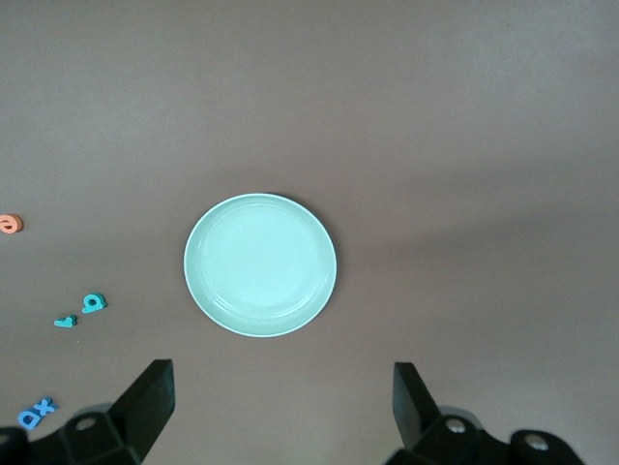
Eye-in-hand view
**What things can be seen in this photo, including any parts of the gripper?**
A plate, small letter-shaped pieces, black gripper fingers

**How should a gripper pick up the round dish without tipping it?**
Grip the rim gently, keep it level

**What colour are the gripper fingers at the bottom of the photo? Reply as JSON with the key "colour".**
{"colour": "black"}

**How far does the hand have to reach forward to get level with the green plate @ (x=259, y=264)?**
~34.6 centimetres.

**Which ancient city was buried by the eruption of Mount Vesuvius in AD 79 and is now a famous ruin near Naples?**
Pompeii

